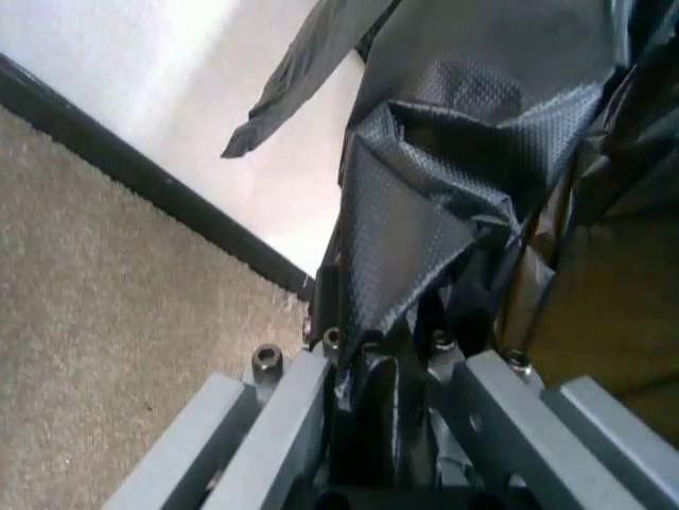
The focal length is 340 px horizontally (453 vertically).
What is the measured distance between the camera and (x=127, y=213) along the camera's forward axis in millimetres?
404

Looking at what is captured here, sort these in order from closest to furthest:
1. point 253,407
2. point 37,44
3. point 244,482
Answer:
point 244,482, point 253,407, point 37,44

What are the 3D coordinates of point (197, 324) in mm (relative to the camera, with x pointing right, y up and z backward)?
(-184, -67, -445)

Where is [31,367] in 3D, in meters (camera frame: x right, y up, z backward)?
(-0.282, -0.076, -0.309)

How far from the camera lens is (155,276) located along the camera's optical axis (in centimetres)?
41.5

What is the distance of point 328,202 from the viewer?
17.00 inches

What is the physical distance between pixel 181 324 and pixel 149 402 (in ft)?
0.254

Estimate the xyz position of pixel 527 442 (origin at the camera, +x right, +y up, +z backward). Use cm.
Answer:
(3.6, -2.7, -6.5)

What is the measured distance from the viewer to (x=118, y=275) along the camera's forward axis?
382mm

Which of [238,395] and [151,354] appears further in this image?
[151,354]

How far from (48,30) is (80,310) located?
0.640 ft

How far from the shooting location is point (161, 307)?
1.355 feet

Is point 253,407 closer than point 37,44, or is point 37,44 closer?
point 253,407

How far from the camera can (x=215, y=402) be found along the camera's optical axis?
3.00 inches

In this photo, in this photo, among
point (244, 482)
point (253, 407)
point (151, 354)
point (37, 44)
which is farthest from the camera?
point (151, 354)

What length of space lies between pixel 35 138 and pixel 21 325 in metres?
0.144

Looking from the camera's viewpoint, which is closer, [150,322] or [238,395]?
[238,395]

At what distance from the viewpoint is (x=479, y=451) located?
3.16 inches

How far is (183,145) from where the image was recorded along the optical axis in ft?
1.215

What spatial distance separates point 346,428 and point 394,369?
17 mm

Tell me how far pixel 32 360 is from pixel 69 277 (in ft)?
0.216

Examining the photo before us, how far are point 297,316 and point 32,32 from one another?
41.7 centimetres

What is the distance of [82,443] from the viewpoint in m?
0.326
